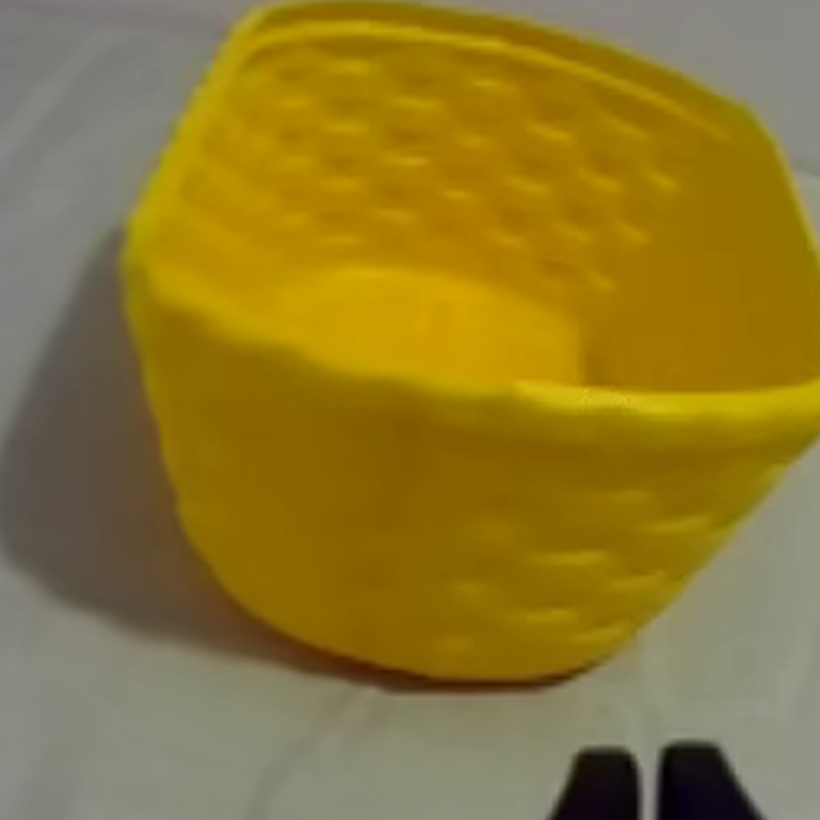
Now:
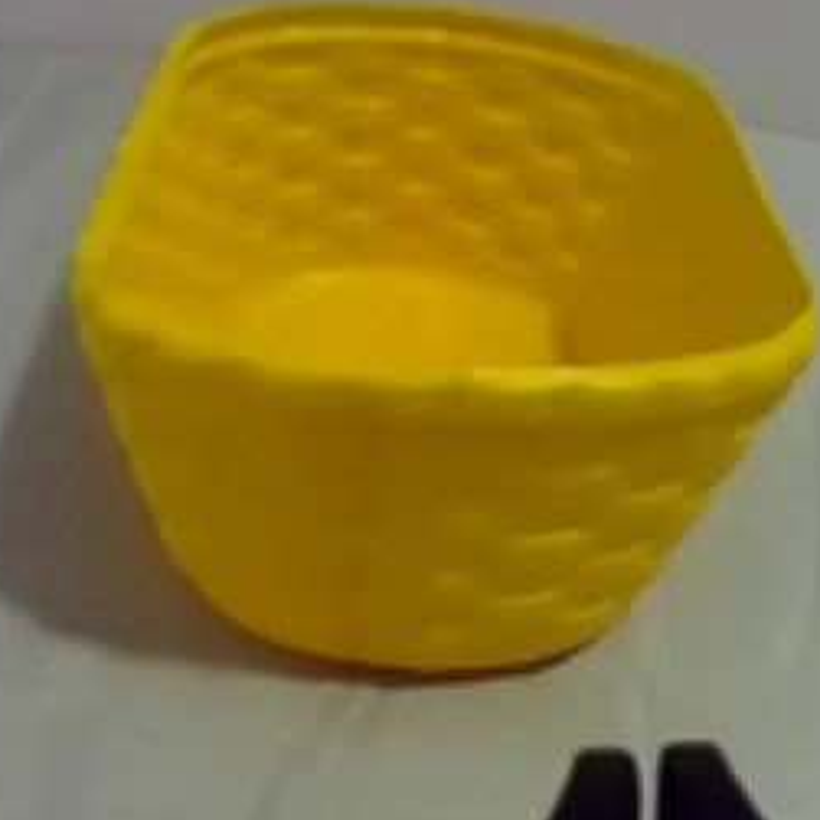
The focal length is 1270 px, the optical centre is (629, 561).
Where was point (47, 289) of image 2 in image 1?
[82, 255]
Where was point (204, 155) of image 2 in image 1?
[255, 139]
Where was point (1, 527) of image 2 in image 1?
[16, 490]
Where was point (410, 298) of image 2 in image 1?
[443, 304]
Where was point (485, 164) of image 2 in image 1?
[531, 179]
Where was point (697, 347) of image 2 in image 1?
[729, 382]
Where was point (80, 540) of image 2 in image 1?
[94, 512]
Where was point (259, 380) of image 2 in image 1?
[304, 371]
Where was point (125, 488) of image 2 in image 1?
[144, 464]
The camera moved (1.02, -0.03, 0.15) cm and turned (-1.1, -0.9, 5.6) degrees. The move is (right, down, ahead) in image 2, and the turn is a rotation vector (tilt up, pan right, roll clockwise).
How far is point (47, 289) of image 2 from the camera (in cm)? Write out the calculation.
Match in image 1: (82, 255)
Lens distortion: too large to triangulate
Depth ≈ 46.8 cm
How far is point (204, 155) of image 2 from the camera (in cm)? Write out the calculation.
Match in image 1: (255, 139)
Lens distortion: too large to triangulate
Depth ≈ 40.2 cm
